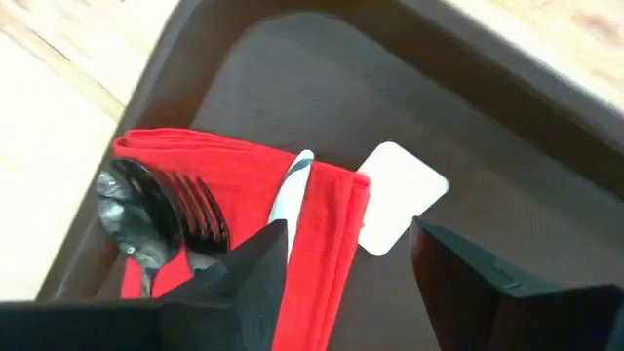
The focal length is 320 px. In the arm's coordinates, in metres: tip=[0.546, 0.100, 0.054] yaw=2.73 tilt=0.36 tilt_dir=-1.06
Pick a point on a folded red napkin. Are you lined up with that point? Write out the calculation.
Folded red napkin: pixel (322, 234)
Where the gripper would land: (365, 204)
Gap right in the image ≈ -0.020 m
Gap up in the image ≈ -0.015 m
Image right, in the arm's axes = (cos(yaw), sin(yaw)) = (cos(2.73), sin(2.73)) = (-0.916, 0.400)
Image up, in the arm's axes = (-sin(yaw), cos(yaw)) = (-0.400, -0.916)
Move = gap right · image right + gap up · image up = -0.020 · (-0.916, 0.400) + (-0.015) · (-0.400, -0.916) = (0.024, 0.006) m
Target = tip + move = (0.546, 0.100) + (0.024, 0.006) = (0.570, 0.106) m
Distance to move = √(0.024² + 0.006²) = 0.025 m
Lined up (within 0.02 m)? 0.025 ≥ 0.02, so no
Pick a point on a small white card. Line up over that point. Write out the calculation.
Small white card: pixel (396, 199)
Where the gripper would land: (365, 204)
Gap right in the image ≈ 0.013 m
Gap up in the image ≈ 0.002 m
Image right, in the arm's axes = (cos(yaw), sin(yaw)) = (cos(2.73), sin(2.73)) = (-0.916, 0.400)
Image up, in the arm's axes = (-sin(yaw), cos(yaw)) = (-0.400, -0.916)
Move = gap right · image right + gap up · image up = 0.013 · (-0.916, 0.400) + 0.002 · (-0.400, -0.916) = (-0.013, 0.003) m
Target = tip + move = (0.546, 0.100) + (-0.013, 0.003) = (0.533, 0.103) m
Distance to move = √((-0.013)² + 0.003²) = 0.013 m
Lined up before moving (within 0.02 m)? 0.013 < 0.02, so yes
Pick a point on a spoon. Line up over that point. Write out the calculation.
Spoon: pixel (132, 211)
Where the gripper would land: (365, 204)
Gap right in the image ≈ -0.115 m
Gap up in the image ≈ -0.008 m
Image right, in the arm's axes = (cos(yaw), sin(yaw)) = (cos(2.73), sin(2.73)) = (-0.916, 0.400)
Image up, in the arm's axes = (-sin(yaw), cos(yaw)) = (-0.400, -0.916)
Move = gap right · image right + gap up · image up = -0.115 · (-0.916, 0.400) + (-0.008) · (-0.400, -0.916) = (0.109, -0.039) m
Target = tip + move = (0.546, 0.100) + (0.109, -0.039) = (0.655, 0.061) m
Distance to move = √(0.109² + (-0.039)²) = 0.116 m
Lined up before moving (within 0.02 m)? 0.116 ≥ 0.02, so no
